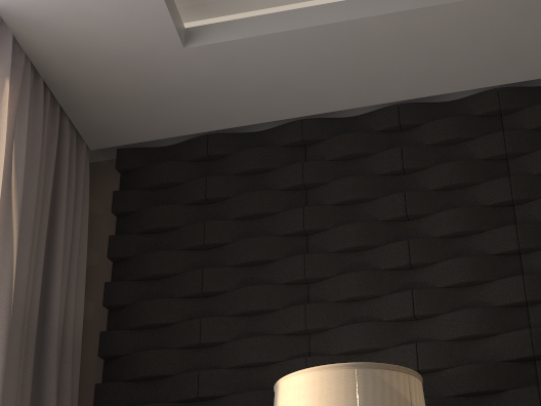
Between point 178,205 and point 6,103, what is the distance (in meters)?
0.83

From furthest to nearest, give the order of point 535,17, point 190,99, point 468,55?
point 190,99 > point 468,55 > point 535,17

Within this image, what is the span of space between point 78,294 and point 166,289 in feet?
1.12

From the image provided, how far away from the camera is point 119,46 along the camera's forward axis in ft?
10.8

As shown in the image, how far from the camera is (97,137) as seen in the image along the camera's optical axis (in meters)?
3.85

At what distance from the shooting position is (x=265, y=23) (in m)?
3.24

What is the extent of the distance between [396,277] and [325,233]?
0.34m

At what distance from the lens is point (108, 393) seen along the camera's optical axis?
3424 millimetres

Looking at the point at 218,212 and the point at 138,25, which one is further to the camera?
the point at 218,212

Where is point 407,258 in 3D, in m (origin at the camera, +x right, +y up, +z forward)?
(0.50, -0.20, 3.27)

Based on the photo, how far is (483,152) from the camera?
3374mm

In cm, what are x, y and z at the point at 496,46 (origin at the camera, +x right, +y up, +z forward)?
(83, 58, 324)

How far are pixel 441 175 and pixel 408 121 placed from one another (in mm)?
284

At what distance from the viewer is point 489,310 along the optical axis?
122 inches

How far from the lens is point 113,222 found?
12.6 ft

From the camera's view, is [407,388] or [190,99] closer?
[407,388]

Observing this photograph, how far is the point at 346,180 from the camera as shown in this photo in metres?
3.49

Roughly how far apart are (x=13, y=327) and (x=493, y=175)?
1.74m

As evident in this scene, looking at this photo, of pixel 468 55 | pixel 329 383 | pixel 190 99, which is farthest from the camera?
pixel 190 99

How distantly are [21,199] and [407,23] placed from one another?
4.66 feet

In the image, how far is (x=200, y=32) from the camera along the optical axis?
331 centimetres

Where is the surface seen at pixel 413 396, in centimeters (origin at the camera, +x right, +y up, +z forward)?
(39, -54, 248)

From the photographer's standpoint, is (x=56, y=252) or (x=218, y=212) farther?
(x=218, y=212)
